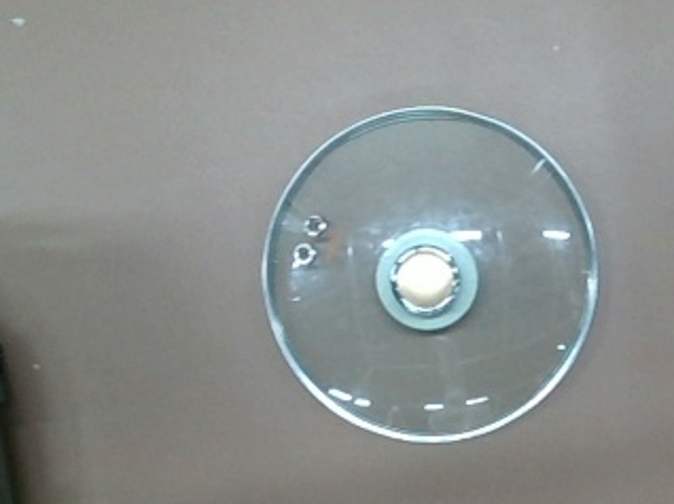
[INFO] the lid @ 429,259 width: 24 centimeters.
